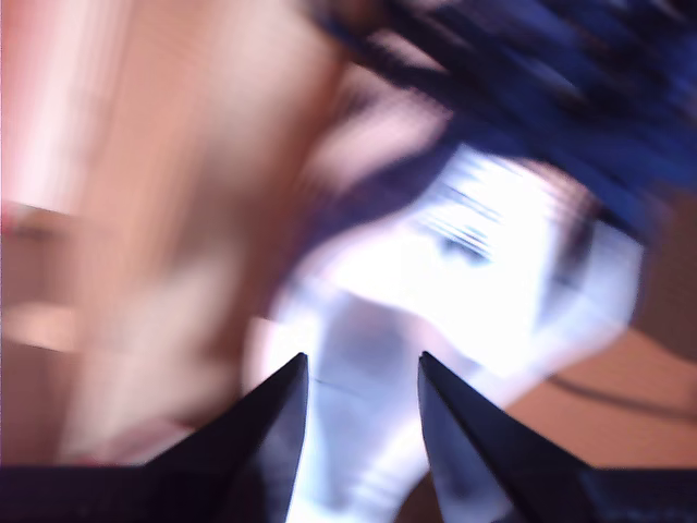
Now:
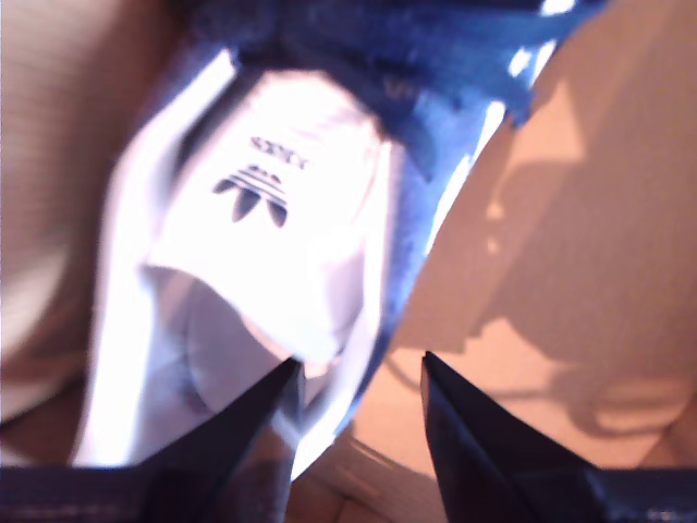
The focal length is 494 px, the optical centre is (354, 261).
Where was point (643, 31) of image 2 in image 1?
out of view
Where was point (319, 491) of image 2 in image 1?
hidden
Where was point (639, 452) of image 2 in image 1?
out of view
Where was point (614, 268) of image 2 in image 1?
out of view
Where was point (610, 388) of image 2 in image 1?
out of view
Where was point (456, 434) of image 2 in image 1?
on the gripper
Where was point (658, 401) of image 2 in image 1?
out of view
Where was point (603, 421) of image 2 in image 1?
out of view
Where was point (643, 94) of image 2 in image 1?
out of view
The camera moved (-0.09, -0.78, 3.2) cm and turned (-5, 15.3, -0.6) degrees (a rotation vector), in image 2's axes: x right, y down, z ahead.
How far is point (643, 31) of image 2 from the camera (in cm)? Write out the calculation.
In image 1: out of view, so can't triangulate
Estimated depth ≈ 16.0 cm
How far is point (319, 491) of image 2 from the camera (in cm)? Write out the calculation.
In image 1: hidden, so can't triangulate
Estimated depth ≈ 22.3 cm
